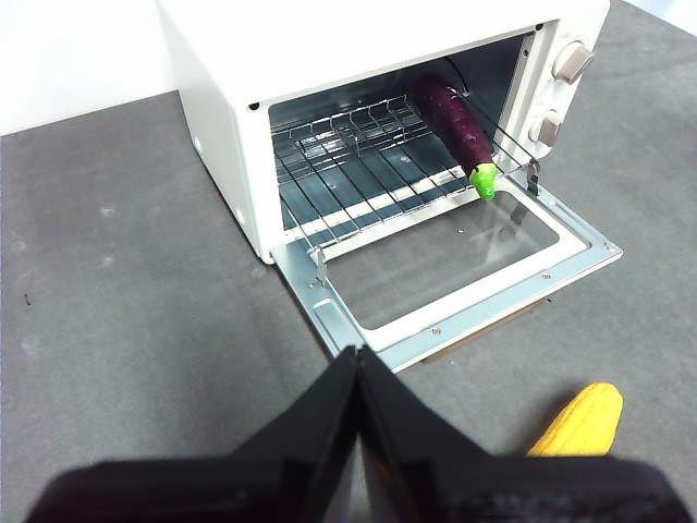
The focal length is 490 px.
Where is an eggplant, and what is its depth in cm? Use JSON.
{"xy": [443, 109], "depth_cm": 48.1}
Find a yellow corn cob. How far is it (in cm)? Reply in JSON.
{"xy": [582, 430], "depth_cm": 35.9}
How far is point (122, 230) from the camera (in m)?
0.528
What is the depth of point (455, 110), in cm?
47.6
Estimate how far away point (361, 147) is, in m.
0.585
